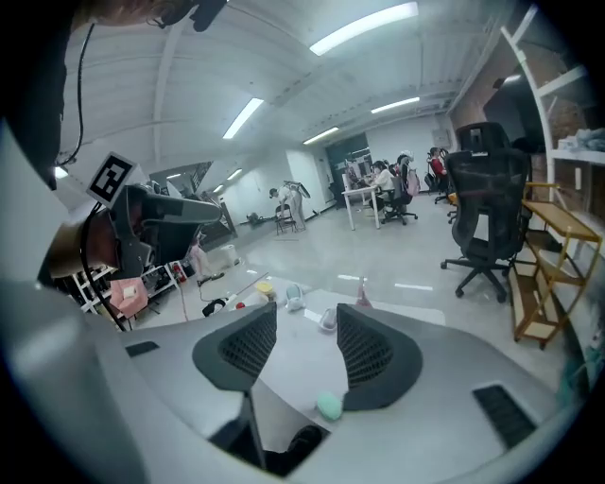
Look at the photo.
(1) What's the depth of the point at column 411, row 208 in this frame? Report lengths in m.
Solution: Approximately 2.88 metres
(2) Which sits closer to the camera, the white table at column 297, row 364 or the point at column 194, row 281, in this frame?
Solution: The white table at column 297, row 364
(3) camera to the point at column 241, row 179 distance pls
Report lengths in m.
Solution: Approximately 5.20 metres
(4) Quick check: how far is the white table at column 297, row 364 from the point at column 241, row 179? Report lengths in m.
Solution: Approximately 6.09 metres
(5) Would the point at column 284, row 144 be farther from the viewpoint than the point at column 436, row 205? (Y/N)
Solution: Y
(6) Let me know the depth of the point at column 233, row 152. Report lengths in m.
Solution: Approximately 3.71 metres
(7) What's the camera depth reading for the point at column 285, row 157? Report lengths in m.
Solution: Approximately 4.00 metres
